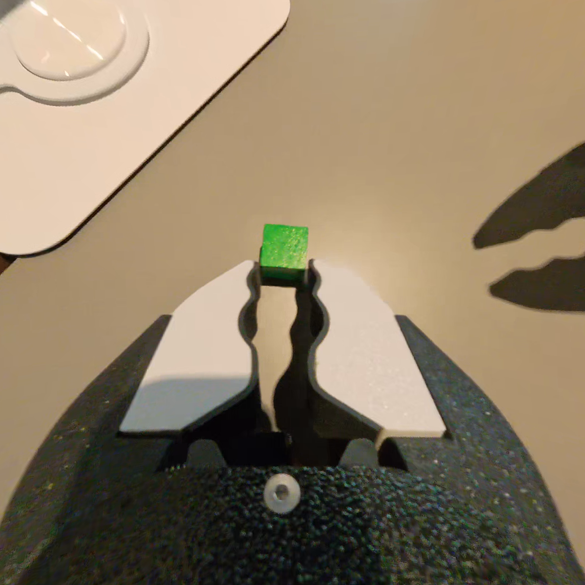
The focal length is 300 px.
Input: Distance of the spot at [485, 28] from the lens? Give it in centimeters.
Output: 18.6cm.
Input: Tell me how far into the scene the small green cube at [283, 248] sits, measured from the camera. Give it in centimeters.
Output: 13.1cm.
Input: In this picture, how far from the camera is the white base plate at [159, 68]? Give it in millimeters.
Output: 170mm.
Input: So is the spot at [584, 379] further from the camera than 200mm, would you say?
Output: No.
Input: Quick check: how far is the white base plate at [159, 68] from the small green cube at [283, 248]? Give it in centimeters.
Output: 13.7cm.
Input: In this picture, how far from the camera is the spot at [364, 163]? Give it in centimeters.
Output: 16.4cm.
